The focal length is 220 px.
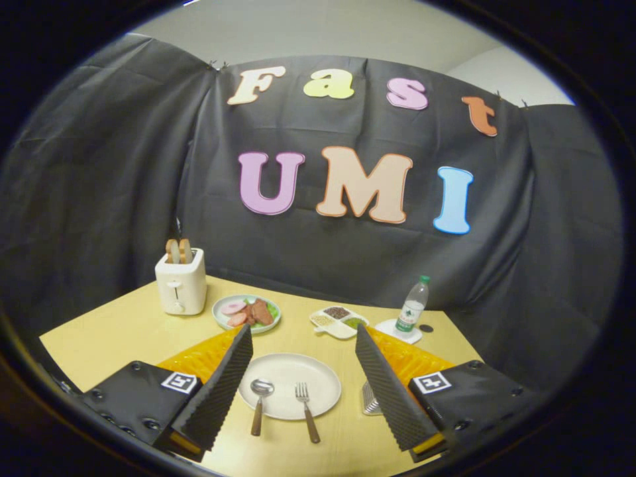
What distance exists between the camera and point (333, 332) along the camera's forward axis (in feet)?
1.756

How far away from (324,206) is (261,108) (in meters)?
0.587

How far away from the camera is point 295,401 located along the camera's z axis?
27.2 centimetres

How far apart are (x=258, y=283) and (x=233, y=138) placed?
74.5cm

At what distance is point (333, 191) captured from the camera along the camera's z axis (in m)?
0.770

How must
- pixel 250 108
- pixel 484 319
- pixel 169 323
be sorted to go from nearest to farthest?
1. pixel 169 323
2. pixel 484 319
3. pixel 250 108

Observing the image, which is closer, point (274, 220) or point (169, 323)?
point (169, 323)

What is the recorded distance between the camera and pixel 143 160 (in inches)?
25.75

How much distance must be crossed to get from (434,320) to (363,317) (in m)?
0.267

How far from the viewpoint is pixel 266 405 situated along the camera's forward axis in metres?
0.251

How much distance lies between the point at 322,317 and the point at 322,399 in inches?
13.12

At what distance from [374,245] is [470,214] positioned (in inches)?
16.03

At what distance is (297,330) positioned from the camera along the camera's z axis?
53.2 cm

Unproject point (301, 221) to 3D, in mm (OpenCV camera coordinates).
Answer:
(-63, -73, 811)

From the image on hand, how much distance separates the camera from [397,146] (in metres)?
0.698

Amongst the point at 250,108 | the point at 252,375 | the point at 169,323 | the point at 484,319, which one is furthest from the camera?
the point at 250,108

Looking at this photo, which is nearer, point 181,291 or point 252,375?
point 252,375

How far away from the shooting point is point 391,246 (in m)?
0.758

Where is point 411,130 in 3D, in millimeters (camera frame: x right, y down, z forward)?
(358, -475, 675)

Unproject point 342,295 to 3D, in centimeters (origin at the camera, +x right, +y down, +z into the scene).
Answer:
(9.6, 25.4, 82.1)

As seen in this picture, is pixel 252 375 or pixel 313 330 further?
pixel 313 330

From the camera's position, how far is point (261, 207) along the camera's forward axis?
2.722 ft

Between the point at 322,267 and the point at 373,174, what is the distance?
1.435 feet
